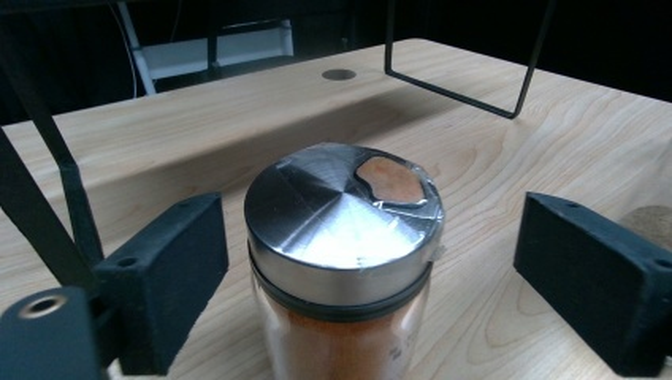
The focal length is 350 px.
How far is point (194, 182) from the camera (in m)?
0.198
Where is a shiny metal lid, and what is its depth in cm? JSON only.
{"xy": [344, 209], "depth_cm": 6.3}
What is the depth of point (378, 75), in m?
0.360
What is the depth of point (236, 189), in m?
0.194
